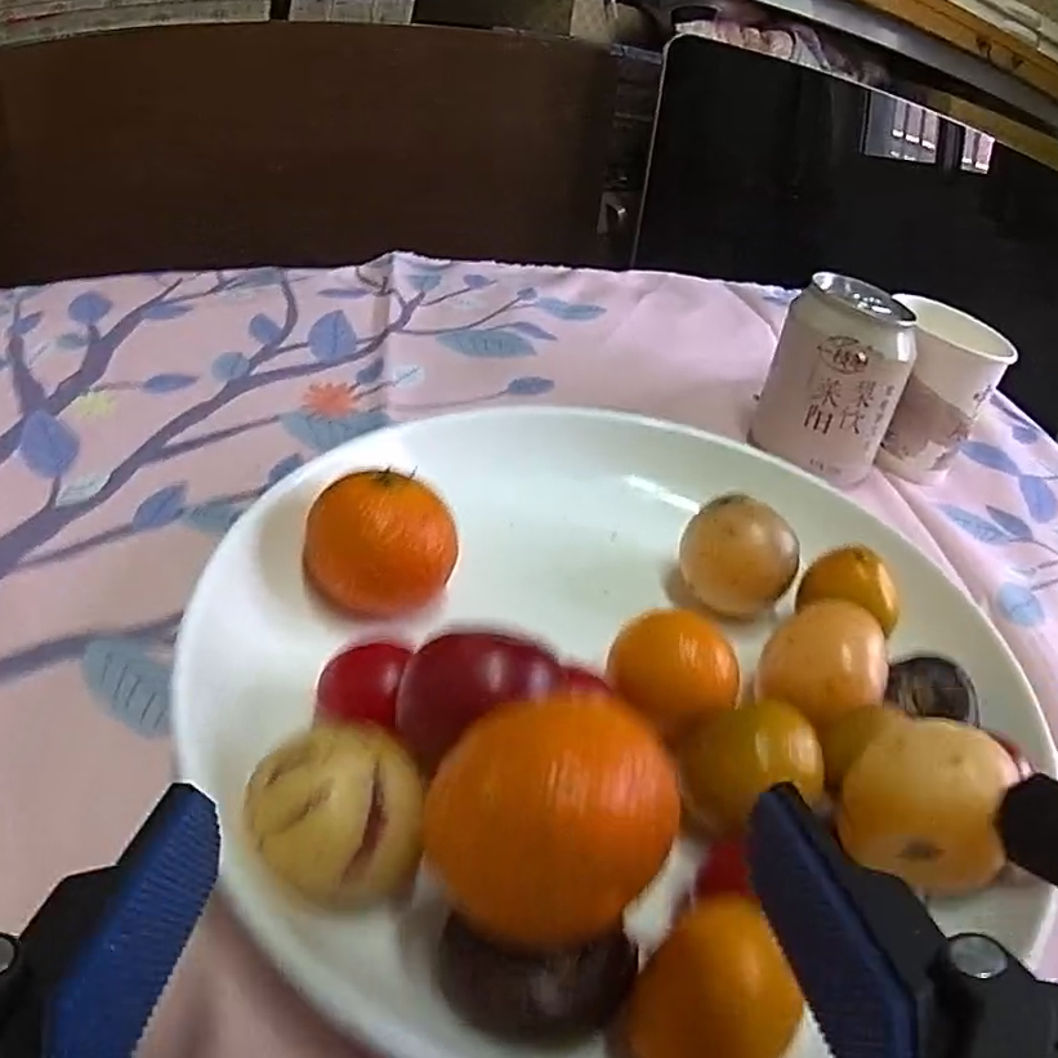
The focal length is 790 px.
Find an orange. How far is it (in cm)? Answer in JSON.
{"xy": [553, 808], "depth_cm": 12.6}
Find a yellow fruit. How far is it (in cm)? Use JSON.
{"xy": [825, 663], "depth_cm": 20.7}
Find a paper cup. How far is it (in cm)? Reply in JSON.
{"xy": [960, 360], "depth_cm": 32.1}
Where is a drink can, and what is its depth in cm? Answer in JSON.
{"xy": [847, 343], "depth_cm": 31.1}
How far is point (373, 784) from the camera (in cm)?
15.8
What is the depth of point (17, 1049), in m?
0.060
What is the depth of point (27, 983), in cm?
6.9
